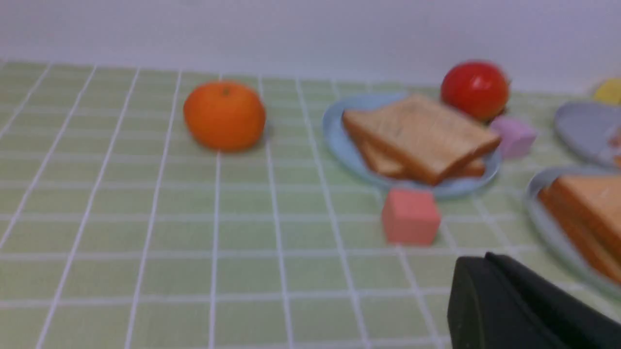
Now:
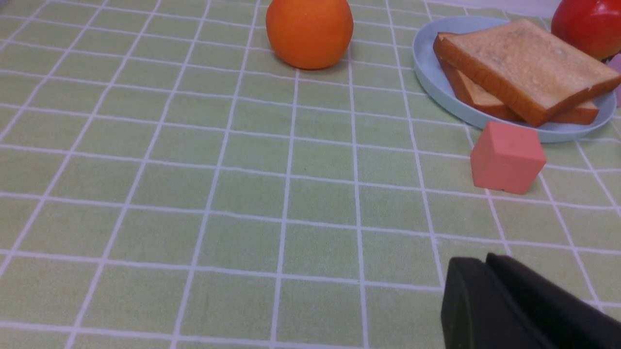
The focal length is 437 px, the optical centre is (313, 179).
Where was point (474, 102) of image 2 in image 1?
[379, 169]
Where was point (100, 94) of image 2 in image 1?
[22, 194]
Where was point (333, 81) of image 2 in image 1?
[253, 160]
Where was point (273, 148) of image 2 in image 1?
[199, 229]
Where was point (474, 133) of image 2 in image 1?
[383, 194]
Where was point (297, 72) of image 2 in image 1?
[218, 154]
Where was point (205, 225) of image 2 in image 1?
[133, 313]
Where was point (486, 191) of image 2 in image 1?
[397, 246]
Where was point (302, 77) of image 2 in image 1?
[223, 158]
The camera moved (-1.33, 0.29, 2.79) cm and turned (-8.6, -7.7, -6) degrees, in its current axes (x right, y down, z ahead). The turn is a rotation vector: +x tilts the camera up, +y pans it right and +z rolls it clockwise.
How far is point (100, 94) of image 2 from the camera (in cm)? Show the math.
Same point in image 1: (22, 194)
Lens distortion: small
Corrected for the turn = (22, 194) rotated by (8.6, 7.7, 6) degrees = (101, 104)
Shift in y = 104 - 94 = 10 px
Pixels from centre = 104 - 179 = -75 px
Depth = (focal length · move down - pixels from centre · move ahead) / shift = (437 · 0.29 - (-75) · 2.79) / 10 = (126.73 - (-209.25)) / 10 = 335.98 / 10 = 33.6 cm
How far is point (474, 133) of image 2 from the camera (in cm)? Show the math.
Same point in image 1: (383, 194)
Lens distortion: small
Corrected for the turn = (383, 194) rotated by (8.6, 7.7, 6) degrees = (447, 138)
Shift in x = 447 - 474 = -27 px
Pixels from centre = 447 - 313 = 134 px
Depth = (focal length · move right - pixels from centre · move ahead) / shift = (437 · (-1.33) - 134 · 2.79) / (-27) = (-581.21 - 373.86) / (-27) = -955.07 / (-27) = 35.4 cm
